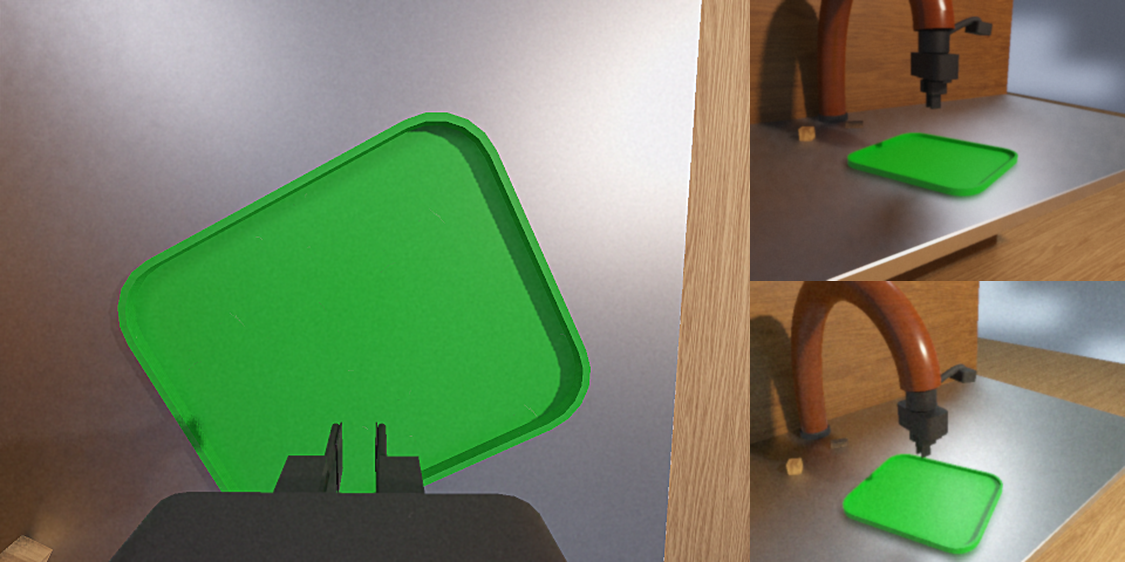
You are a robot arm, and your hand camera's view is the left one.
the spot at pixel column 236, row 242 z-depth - 25.4 centimetres.
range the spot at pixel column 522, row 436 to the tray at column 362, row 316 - 15.6 centimetres.
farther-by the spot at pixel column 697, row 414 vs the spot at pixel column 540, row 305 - 83.7 centimetres.
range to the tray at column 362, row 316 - 26.1 centimetres.
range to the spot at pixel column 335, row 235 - 25.2 centimetres.
